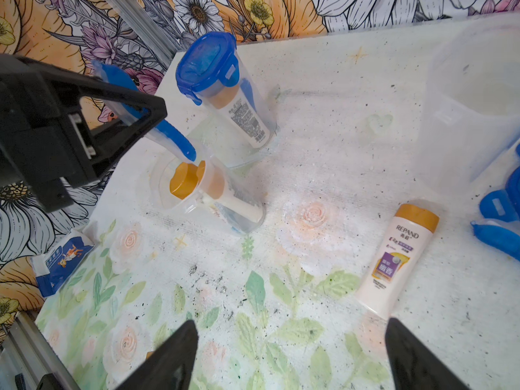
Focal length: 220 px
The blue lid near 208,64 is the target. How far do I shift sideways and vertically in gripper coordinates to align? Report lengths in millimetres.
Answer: Shift 101 mm left and 110 mm up.
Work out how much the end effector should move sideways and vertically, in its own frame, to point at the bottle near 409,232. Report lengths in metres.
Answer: It's 0.129 m right and 0.044 m down.
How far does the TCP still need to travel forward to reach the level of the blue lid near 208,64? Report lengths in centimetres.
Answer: Around 24.1 cm to go.
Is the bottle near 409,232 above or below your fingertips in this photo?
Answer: The bottle near 409,232 appears above the fingertips in the photo.
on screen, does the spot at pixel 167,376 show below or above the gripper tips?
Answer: The spot at pixel 167,376 appears below the gripper tips in the image.
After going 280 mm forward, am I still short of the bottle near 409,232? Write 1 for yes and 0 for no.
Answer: 0
